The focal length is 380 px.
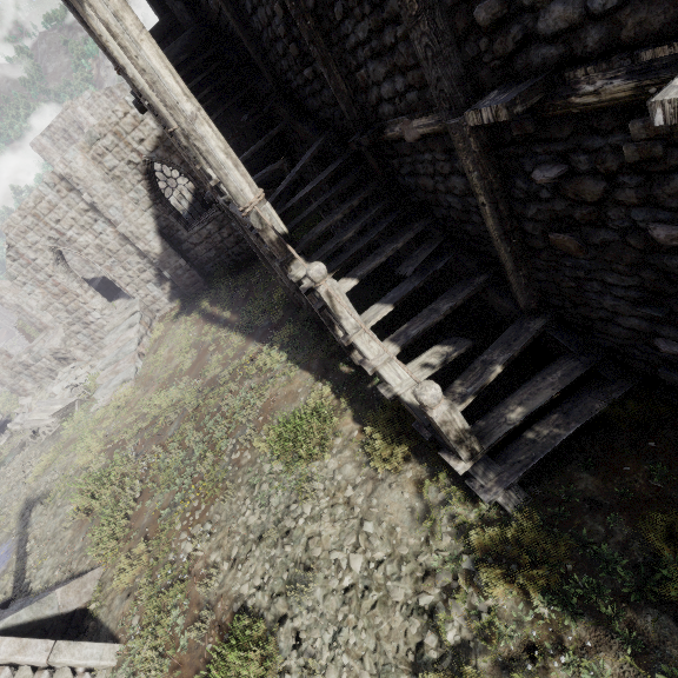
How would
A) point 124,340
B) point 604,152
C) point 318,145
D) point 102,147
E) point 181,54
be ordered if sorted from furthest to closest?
point 124,340 → point 102,147 → point 181,54 → point 318,145 → point 604,152

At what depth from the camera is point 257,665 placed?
4.96m

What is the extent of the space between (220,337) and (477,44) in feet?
42.7

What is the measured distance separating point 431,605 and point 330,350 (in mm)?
5559

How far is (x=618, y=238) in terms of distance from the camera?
336cm

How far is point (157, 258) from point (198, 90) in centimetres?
1006

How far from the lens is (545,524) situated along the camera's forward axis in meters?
4.32

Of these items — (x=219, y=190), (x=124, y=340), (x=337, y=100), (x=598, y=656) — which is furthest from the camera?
(x=124, y=340)

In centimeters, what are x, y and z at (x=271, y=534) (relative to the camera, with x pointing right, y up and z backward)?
(-114, -326, -625)

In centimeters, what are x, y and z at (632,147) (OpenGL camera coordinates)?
(204, 133, -270)

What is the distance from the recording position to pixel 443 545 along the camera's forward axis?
4745mm

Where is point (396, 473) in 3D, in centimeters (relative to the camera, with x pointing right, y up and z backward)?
(86, -205, -578)

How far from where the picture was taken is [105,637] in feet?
22.2

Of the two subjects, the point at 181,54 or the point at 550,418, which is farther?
the point at 181,54

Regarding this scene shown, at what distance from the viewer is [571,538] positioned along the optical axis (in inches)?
159

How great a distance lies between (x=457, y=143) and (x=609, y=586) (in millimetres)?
4584

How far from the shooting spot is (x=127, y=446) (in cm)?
1175

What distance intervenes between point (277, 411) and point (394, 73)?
262 inches

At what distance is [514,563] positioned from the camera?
4194mm

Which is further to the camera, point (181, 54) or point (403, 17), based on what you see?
point (181, 54)

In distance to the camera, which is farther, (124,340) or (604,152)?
(124,340)

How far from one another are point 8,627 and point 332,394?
7052 mm

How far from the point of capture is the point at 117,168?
14989mm
